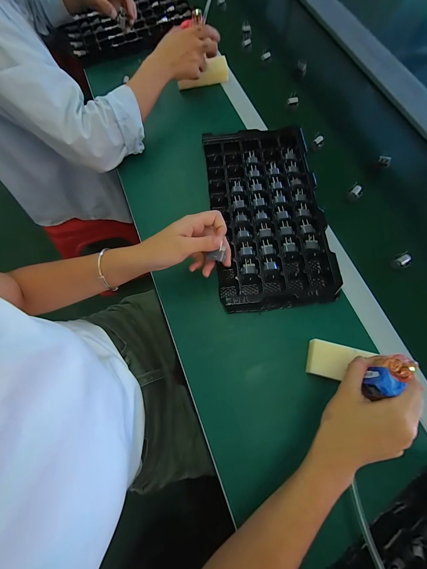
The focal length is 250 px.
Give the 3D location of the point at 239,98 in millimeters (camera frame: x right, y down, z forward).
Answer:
(65, -460, 616)

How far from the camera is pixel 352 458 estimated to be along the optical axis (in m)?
0.286

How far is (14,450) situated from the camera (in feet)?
0.561

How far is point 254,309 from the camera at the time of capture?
0.414 meters

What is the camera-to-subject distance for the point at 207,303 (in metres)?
0.428

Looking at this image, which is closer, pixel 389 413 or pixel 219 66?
pixel 389 413

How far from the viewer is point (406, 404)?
26.9 cm

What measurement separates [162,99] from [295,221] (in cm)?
37.5

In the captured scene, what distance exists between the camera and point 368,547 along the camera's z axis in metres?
0.308

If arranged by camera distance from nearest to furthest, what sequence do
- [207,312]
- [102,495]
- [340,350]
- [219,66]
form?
[102,495] → [340,350] → [207,312] → [219,66]

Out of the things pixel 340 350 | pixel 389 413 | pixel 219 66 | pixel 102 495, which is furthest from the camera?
pixel 219 66

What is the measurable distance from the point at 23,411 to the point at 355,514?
42.9 centimetres

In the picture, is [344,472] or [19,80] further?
[19,80]

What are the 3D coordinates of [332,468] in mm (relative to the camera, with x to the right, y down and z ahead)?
(136, 210, 285)

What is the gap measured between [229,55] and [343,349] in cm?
76.8

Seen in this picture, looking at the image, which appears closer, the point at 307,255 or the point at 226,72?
the point at 307,255

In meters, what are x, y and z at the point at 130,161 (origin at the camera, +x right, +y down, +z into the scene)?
(-0.190, -0.281, 0.570)

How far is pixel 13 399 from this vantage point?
0.606 feet

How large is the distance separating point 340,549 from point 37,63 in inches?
32.05

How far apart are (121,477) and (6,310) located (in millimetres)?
214

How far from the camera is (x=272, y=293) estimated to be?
39.3 centimetres

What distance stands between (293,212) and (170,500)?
1027 millimetres

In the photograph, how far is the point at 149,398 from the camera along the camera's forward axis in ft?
1.474
